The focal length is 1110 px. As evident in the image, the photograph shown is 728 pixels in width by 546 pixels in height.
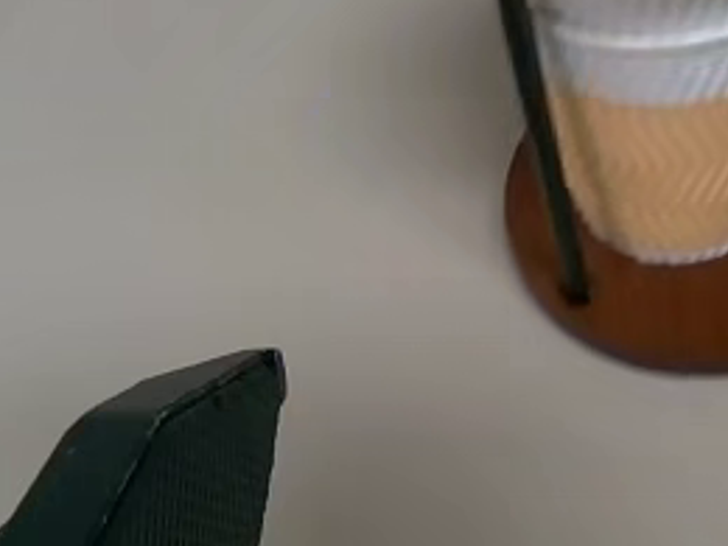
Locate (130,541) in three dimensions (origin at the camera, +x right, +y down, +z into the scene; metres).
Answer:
(-0.015, 0.017, 0.073)

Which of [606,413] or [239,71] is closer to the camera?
[606,413]

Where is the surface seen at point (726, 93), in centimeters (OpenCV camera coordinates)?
(7.1, -3.5, 21.0)

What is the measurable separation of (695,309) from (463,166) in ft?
0.26

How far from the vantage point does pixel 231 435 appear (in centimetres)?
9.4

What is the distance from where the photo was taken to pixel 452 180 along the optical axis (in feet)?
0.98

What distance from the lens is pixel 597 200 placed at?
252mm

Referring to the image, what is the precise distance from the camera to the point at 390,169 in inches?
12.07

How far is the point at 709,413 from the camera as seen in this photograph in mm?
249

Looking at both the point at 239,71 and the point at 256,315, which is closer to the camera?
the point at 256,315

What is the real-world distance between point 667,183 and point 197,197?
5.51 inches

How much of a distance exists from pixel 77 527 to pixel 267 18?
297 mm

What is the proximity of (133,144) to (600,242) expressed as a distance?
5.75 inches

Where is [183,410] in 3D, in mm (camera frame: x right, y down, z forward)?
(-13, 10, 86)

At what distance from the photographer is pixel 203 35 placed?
13.98 inches

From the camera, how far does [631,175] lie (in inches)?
9.26

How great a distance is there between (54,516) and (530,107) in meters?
0.16

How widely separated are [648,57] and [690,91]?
13mm

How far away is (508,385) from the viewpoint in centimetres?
26.5

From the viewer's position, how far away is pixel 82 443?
0.268 ft
